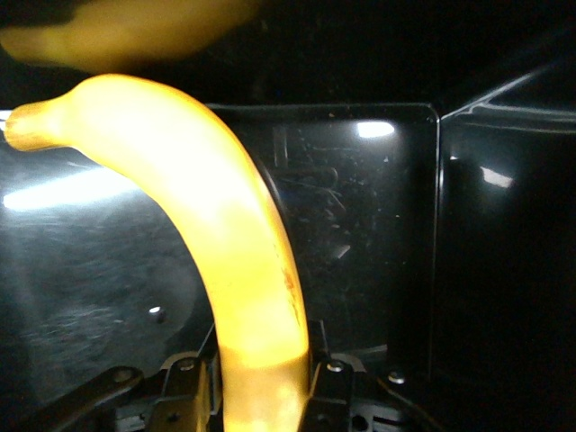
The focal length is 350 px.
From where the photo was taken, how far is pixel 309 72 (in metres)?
0.130

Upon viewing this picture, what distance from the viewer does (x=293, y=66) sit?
124 millimetres

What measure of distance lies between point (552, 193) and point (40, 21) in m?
0.162

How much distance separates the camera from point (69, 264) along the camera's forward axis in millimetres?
182

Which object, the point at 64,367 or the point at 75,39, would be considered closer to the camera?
the point at 75,39

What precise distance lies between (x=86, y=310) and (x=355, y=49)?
0.594 ft

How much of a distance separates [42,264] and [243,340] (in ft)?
0.439

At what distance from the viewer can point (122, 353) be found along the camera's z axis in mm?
188

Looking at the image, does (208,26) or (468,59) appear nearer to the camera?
(208,26)

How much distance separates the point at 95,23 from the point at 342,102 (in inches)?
4.32

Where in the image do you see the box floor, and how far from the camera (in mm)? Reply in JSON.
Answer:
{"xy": [360, 226], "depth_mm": 179}

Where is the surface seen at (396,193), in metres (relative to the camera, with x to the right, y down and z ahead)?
(0.054, -0.013, 0.177)

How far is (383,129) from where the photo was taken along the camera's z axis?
17.3 centimetres

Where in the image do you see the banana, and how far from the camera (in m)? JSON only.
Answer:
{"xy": [235, 244], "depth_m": 0.110}

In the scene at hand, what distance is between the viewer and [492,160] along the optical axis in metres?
0.142

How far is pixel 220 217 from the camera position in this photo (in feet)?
0.361

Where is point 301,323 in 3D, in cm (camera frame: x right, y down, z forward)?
(0.3, 3.5, 11.7)

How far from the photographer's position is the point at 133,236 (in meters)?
0.181

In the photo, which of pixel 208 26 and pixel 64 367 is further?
pixel 64 367
